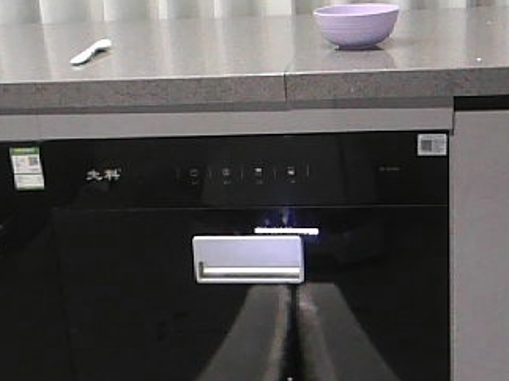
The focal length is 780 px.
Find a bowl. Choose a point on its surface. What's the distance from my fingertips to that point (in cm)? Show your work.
Where the fingertips would meet: pixel (297, 341), depth ≈ 12.0 cm
Bowl: pixel (350, 25), depth ≈ 115.9 cm
Forward = object depth − fingertip depth = 115.9 − 12.0 = 103.9 cm
Right of the fingertips ≈ 8.0 cm
Down from the fingertips ≈ -20.9 cm
Straight-line distance = √(forward² + right² + down²) = √(103.9² + 8.0² + (-20.9)²) = 106.3 cm
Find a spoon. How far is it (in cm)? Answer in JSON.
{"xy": [101, 44], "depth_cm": 130.5}
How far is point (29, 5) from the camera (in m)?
1.78
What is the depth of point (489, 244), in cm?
109.8
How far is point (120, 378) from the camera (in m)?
1.24
